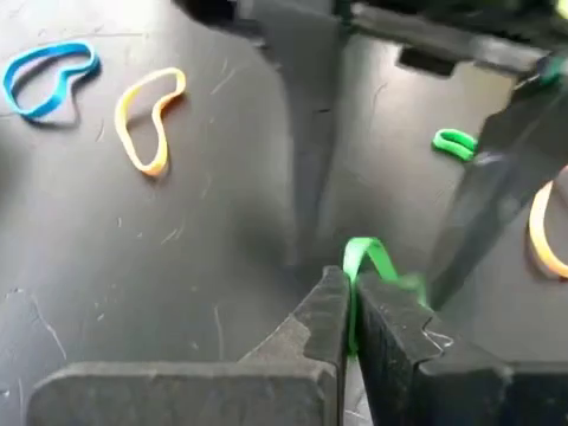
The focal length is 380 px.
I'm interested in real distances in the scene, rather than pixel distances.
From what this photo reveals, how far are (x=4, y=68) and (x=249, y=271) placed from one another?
0.21 metres

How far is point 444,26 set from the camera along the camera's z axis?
11.1 cm

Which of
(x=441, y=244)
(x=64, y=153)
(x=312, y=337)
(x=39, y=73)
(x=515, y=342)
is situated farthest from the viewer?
(x=39, y=73)

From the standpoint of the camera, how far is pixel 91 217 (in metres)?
0.20

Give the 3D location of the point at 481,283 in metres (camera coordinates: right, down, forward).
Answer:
(0.098, 0.035, 0.182)

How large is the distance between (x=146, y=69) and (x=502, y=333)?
258 millimetres

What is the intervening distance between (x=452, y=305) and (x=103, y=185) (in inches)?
7.50

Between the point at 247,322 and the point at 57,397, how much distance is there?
0.14 meters

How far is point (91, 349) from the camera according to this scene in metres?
0.17

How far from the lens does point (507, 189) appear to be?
10.5cm

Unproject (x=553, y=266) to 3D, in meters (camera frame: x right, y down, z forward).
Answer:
(0.134, 0.027, 0.179)

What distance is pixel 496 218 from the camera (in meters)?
0.11

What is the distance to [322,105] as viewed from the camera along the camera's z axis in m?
0.11

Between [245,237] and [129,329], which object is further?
[245,237]

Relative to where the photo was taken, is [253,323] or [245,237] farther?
[245,237]

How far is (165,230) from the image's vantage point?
0.657 ft

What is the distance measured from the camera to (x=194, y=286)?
0.18m

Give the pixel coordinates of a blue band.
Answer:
[46, 81]
